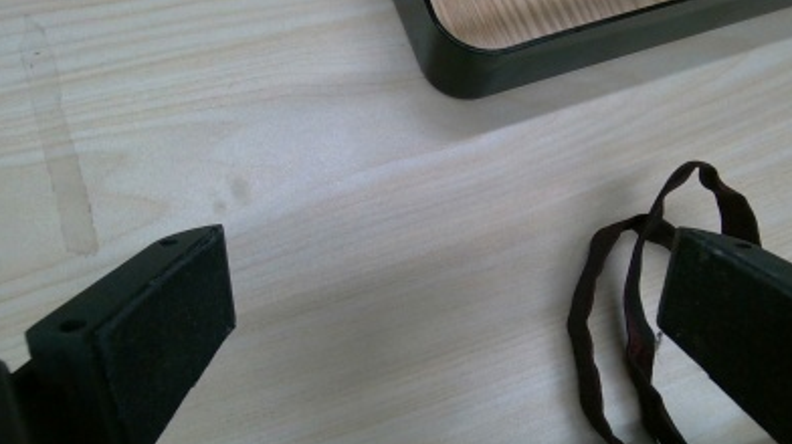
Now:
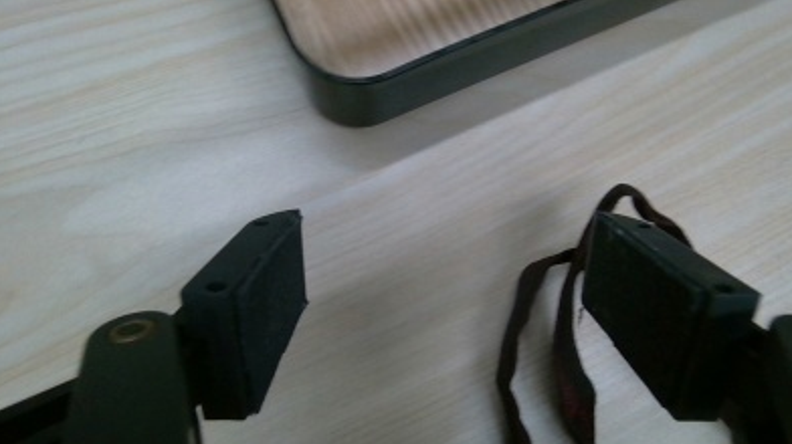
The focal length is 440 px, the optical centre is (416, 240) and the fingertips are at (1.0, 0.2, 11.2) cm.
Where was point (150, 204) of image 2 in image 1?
[284, 144]
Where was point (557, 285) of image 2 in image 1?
[625, 249]
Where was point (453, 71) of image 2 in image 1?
[546, 60]
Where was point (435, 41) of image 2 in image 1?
[535, 31]
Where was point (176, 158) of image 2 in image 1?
[308, 108]
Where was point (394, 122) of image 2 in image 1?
[492, 98]
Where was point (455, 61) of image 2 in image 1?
[549, 51]
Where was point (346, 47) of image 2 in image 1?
[463, 29]
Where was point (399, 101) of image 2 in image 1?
[499, 80]
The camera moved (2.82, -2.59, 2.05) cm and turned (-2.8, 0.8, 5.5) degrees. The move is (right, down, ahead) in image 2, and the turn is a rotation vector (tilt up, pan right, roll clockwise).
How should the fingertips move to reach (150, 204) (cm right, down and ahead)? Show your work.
In image 1: (284, 144)
Lens distortion: small
Without the rotation = (284, 144) rotated by (2.8, -0.8, -5.5) degrees = (266, 134)
Parallax in x = 266 - 150 = 116 px
Pixels from centre = 266 - 416 = -150 px
Depth = (focal length * move right - pixels from centre * move ahead) / parallax = (440 * 2.82 - (-150) * 2.05) / 116 = (1240.8 - (-307.5)) / 116 = 1548.3 / 116 = 13.3 cm
Right of the camera = (x - centre x) * depth / focal length = (150 - 416) * 13.3 / 440 = -8.0 cm
Down from the camera = (y - centre y) * depth / focal length = (204 - 240) * 13.3 / 440 = -1.1 cm
From the fingertips = (right, down, depth) - fingertips = (-8.0, -1.1, 13.3) - (1.0, 0.2, 11.2) = (-9.0, -1.3, 2.1) cm
Between the fingers? no
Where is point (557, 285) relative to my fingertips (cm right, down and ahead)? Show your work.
In image 1: (625, 249)
Lens distortion: small
Without the rotation = (625, 249) rotated by (2.8, -0.8, -5.5) degrees = (617, 208)
Parallax in y = 208 - 285 = -77 px
Pixels from centre = 208 - 240 = -32 px
Depth = (focal length * move down - pixels from centre * move ahead) / parallax = (440 * (-2.59) - (-32) * 2.05) / (-77) = (-1139.6 - (-65.6)) / (-77) = -1074 / (-77) = 13.9 cm
Right of the camera = (x - centre x) * depth / focal length = (557 - 416) * 13.9 / 440 = 4.5 cm
Down from the camera = (y - centre y) * depth / focal length = (285 - 240) * 13.9 / 440 = 1.4 cm
From the fingertips = (right, down, depth) - fingertips = (4.5, 1.4, 13.9) - (1.0, 0.2, 11.2) = (3.5, 1.2, 2.7) cm
Between the fingers? no
